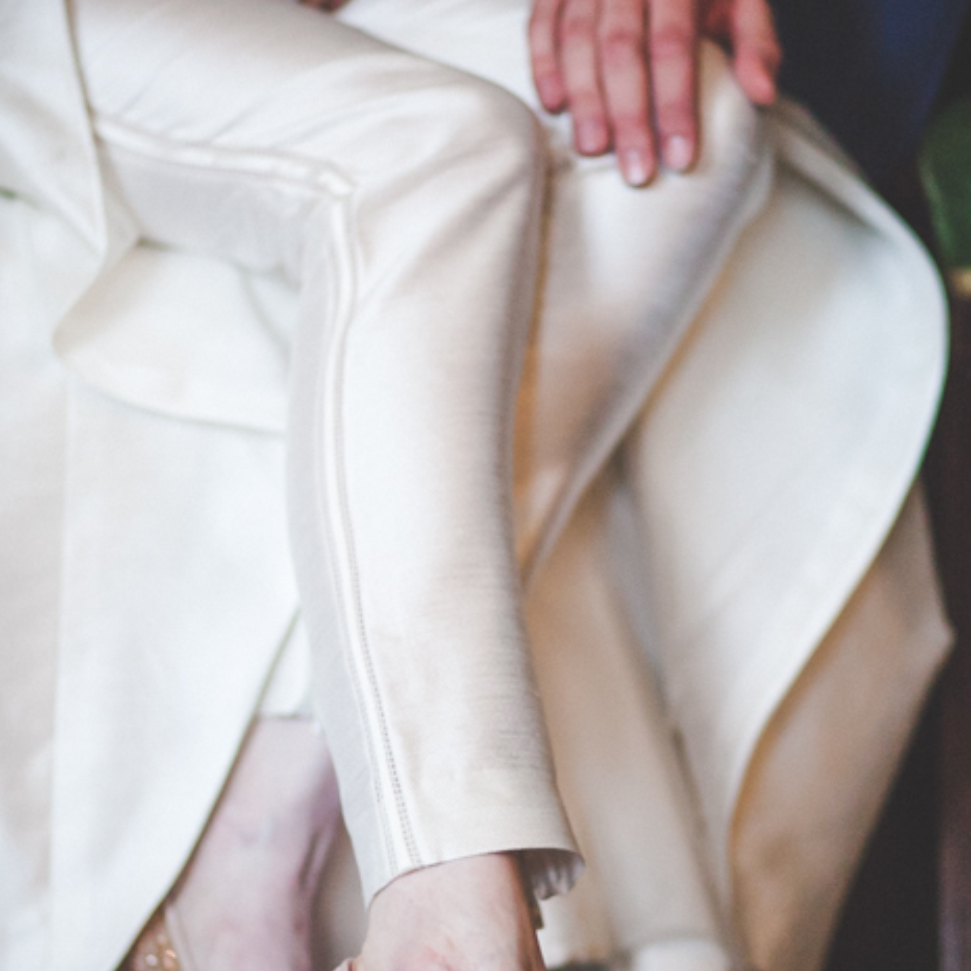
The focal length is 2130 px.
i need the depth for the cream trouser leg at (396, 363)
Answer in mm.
about 835 millimetres
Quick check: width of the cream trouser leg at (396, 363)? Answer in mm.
about 176 millimetres
